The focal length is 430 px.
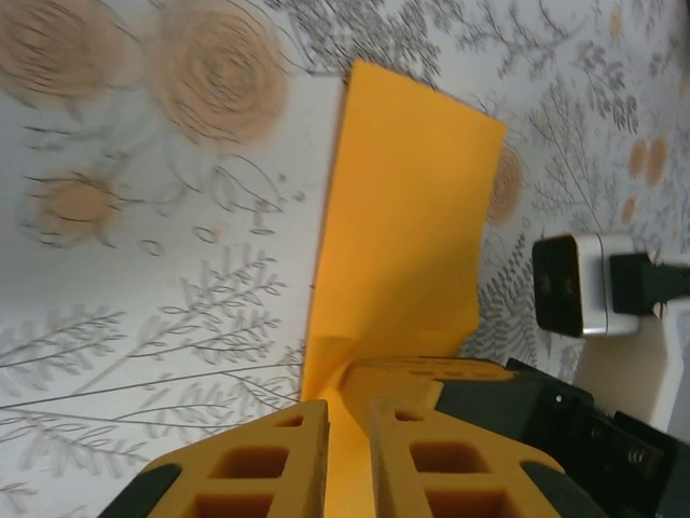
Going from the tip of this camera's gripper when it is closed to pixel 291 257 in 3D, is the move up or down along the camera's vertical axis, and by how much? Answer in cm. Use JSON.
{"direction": "up", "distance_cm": 3.5}

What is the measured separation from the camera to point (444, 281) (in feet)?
0.649

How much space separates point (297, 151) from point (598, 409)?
0.147 m

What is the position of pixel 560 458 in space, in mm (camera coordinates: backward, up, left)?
(-146, -69, -76)

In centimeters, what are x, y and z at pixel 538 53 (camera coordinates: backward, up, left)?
(-21.2, 10.3, -10.0)

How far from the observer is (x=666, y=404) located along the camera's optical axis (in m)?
0.143

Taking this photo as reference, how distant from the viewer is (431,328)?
7.84 inches

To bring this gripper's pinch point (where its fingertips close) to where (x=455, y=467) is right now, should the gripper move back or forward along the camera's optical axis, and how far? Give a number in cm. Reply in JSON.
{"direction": "back", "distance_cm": 2.1}

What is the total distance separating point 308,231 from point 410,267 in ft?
0.175

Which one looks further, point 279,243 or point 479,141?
point 479,141

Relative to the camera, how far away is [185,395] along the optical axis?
134 millimetres

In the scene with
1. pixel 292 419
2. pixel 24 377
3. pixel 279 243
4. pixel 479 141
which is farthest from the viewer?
pixel 479 141

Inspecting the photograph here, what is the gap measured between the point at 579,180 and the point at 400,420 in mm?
242

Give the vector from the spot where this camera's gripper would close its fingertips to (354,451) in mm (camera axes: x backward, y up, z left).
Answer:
(-91, -49, -4)

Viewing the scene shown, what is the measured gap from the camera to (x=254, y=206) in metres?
0.135

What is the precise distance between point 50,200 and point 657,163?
40.6cm

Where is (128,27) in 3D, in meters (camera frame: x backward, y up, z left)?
(-0.105, 0.058, 0.053)

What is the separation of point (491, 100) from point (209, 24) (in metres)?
0.133

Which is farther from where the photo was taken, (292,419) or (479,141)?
(479,141)

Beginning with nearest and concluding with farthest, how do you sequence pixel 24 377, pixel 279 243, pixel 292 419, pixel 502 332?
1. pixel 292 419
2. pixel 24 377
3. pixel 279 243
4. pixel 502 332

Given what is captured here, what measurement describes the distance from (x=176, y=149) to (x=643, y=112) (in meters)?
0.330

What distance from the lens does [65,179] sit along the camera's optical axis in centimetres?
10.3

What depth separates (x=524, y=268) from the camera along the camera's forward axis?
9.59 inches

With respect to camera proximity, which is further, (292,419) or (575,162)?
(575,162)

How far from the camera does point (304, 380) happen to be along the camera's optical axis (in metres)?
0.160

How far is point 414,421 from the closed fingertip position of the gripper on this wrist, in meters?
0.019

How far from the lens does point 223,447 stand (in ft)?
0.229
